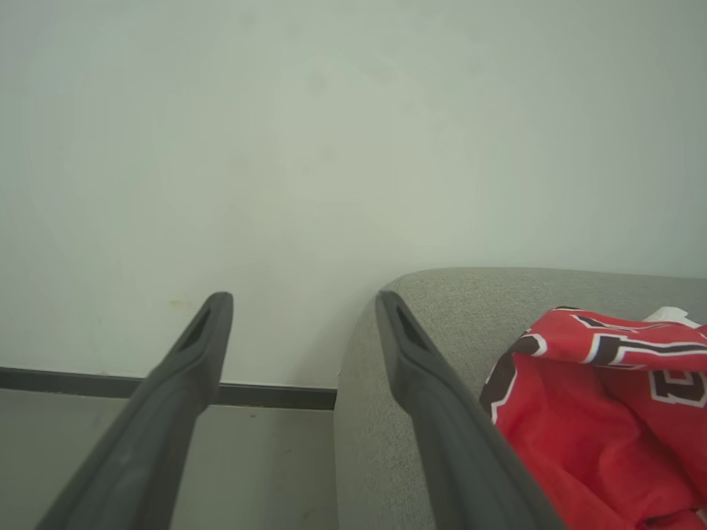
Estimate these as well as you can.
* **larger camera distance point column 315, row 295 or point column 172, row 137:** point column 315, row 295
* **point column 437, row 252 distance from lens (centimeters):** 46.6
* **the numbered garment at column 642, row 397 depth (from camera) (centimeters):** 16.4
